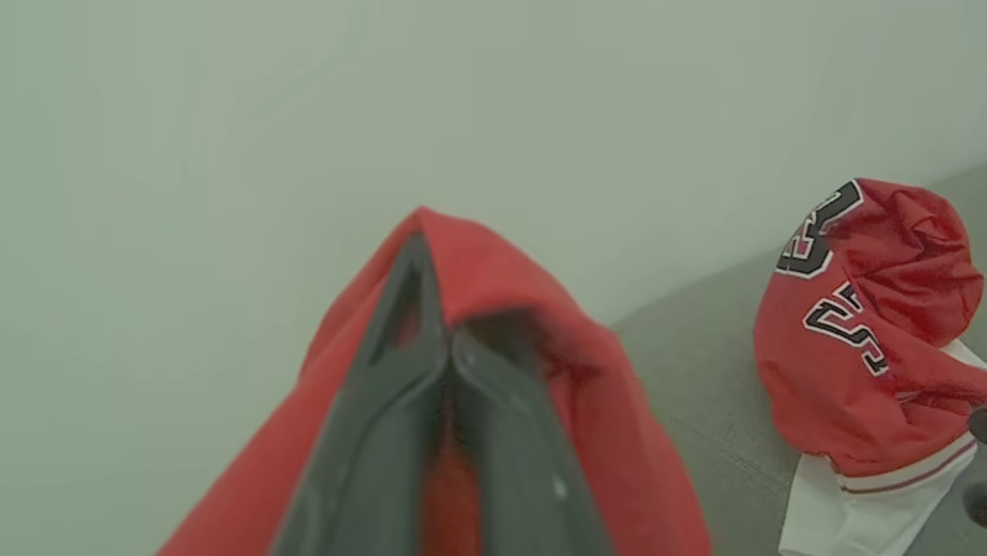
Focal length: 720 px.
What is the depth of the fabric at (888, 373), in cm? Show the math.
Actual size ≈ 24.8 cm
Endpoints: (864, 180), (910, 543)
Size in the image = √((910 − 864)² + (543 − 180)²) = 366 px
Depth = focal length × actual size ÷ size in the image = 720 × 24.8 ÷ 366 = 48.8 cm
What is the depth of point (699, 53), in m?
0.776
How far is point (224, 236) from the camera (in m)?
0.591
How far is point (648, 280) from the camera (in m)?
0.825
